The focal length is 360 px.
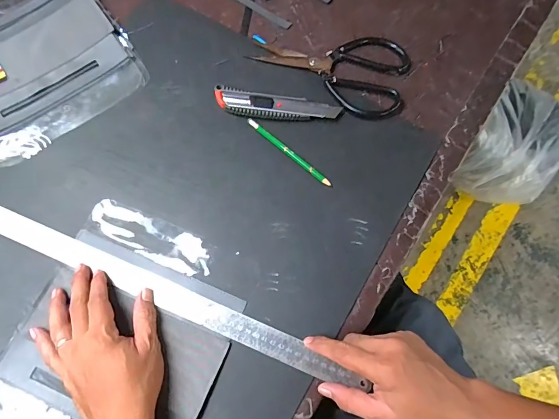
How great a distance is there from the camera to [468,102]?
495 millimetres

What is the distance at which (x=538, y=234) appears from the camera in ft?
4.07

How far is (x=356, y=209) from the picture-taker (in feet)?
1.45

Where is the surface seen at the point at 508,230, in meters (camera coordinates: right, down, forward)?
(0.798, 0.072, 1.246)

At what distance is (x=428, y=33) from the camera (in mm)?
532

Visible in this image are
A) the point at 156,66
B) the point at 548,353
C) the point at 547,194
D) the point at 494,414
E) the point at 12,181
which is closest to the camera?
the point at 494,414

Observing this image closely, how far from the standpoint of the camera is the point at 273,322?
1.309 ft

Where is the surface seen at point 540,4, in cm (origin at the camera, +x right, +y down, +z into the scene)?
(40.0, -31.5, 54.8)

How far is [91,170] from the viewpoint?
0.45 metres

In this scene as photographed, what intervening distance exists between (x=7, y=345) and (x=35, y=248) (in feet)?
0.35

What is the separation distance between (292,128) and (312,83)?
74mm

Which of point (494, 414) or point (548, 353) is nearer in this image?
point (494, 414)

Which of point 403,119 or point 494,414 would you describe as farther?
point 403,119

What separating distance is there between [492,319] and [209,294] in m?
1.10

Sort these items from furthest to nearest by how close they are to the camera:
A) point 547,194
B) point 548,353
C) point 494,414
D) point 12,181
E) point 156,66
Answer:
point 547,194 > point 548,353 > point 156,66 > point 12,181 > point 494,414

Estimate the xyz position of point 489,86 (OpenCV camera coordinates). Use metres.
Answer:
(0.296, -0.172, 0.503)

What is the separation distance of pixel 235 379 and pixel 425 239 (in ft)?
3.34

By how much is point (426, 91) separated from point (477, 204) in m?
0.94

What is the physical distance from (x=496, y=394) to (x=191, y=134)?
0.44 metres

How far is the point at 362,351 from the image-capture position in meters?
0.34

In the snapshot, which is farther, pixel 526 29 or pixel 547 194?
pixel 547 194

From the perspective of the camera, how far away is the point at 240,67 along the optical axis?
49.8 centimetres

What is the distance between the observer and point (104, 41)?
1.640 ft
